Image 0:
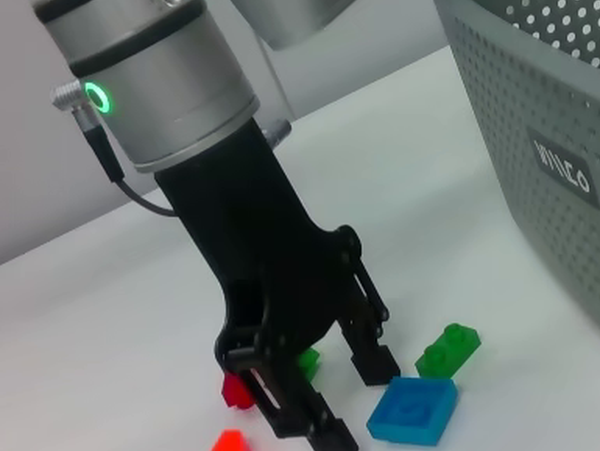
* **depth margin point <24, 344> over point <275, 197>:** 0.278 m
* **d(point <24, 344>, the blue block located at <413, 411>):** 0.332 m
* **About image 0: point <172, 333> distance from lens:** 0.588 m
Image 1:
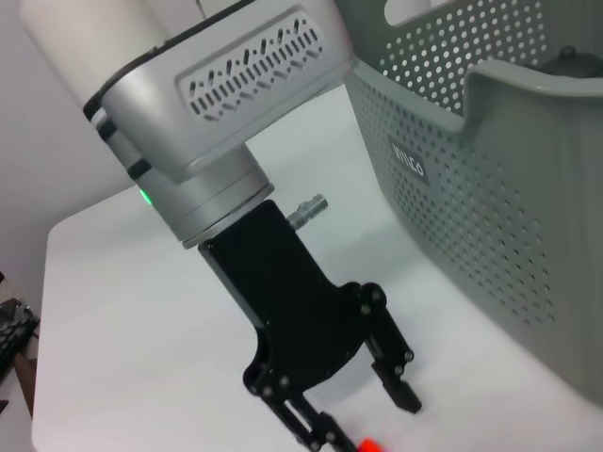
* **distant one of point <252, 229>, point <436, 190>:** point <436, 190>
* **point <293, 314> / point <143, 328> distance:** 0.272 m
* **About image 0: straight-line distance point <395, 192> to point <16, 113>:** 0.326 m
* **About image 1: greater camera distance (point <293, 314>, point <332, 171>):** point <332, 171>
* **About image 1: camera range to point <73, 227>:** 0.747 m
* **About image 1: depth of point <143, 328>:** 0.514 m
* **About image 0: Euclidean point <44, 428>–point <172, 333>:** 0.088 m
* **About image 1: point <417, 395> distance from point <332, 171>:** 0.317 m
